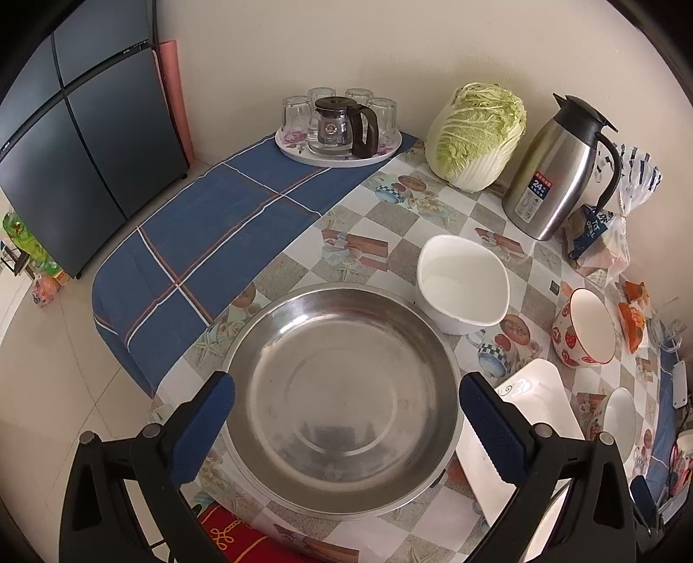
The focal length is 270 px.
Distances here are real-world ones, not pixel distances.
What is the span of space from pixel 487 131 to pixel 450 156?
0.08 m

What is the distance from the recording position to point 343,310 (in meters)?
0.29

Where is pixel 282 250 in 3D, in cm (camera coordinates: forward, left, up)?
(34.4, 8.4, 6.3)

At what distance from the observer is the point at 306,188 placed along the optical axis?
0.42 m

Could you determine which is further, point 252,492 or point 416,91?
point 416,91

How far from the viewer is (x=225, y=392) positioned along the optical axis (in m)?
0.09

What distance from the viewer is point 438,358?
256mm

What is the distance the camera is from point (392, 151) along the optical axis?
0.47 meters

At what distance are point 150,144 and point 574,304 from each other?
1.54 m

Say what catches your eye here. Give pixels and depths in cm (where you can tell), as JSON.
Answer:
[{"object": "pale blue bowl", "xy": [620, 420]}, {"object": "white bowl", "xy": [463, 281], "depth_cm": 32.5}, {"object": "wide steel pan", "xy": [343, 398], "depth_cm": 25.5}, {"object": "dark fridge", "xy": [82, 142]}, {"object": "square white plate", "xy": [545, 401], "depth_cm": 23.7}, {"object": "strawberry bowl", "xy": [585, 329]}]

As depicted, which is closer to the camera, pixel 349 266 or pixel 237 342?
pixel 237 342

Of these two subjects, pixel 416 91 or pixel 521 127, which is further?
pixel 416 91

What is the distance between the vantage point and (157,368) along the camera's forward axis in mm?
255

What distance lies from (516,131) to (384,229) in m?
0.28

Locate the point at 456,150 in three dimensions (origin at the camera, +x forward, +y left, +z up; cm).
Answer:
(35.2, -17.9, 23.7)

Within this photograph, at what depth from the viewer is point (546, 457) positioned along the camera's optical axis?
49 mm

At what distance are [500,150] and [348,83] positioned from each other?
0.43 meters

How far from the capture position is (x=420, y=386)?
263 millimetres
